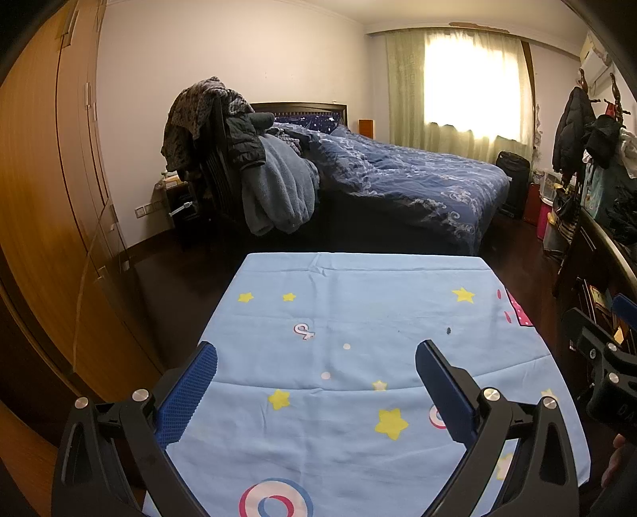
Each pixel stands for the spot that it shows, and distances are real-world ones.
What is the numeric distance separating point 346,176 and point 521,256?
1.647 metres

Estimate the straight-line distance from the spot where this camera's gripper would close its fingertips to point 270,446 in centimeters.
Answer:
17.8

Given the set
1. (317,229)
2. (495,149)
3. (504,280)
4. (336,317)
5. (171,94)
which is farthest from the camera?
(495,149)

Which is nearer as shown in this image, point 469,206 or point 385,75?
point 469,206

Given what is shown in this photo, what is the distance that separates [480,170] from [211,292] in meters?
1.825

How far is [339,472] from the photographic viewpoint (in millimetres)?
185

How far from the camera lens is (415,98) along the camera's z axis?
2.552m

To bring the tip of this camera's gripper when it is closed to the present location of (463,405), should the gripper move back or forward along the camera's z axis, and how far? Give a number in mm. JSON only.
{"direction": "back", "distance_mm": 68}

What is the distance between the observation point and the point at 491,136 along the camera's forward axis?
6.902 ft

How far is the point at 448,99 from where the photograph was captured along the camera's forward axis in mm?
2262

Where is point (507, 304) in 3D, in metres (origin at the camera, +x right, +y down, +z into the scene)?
(0.377, 0.060, 0.366)

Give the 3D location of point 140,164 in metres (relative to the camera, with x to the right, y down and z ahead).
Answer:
(-1.458, -0.914, 1.512)

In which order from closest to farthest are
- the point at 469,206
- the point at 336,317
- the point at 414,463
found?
the point at 414,463
the point at 336,317
the point at 469,206

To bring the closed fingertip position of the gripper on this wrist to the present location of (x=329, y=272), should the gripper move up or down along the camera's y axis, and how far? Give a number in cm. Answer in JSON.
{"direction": "up", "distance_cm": 3.6}

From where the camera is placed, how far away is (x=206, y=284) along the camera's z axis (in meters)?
1.386

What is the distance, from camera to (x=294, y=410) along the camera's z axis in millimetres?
249

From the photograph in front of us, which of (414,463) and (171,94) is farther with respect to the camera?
(171,94)

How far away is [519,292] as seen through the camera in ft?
3.631

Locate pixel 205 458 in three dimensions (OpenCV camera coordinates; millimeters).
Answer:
(-120, 204, 191)

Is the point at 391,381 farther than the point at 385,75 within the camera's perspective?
No

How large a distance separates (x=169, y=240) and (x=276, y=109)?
5.487 ft

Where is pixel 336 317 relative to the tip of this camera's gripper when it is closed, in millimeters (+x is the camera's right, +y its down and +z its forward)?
(34, 34, 249)

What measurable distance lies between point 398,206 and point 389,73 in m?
3.351

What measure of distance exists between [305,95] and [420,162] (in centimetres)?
181.5

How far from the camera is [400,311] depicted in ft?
1.244

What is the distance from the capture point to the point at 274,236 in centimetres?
90.9

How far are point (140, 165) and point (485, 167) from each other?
277.2 centimetres
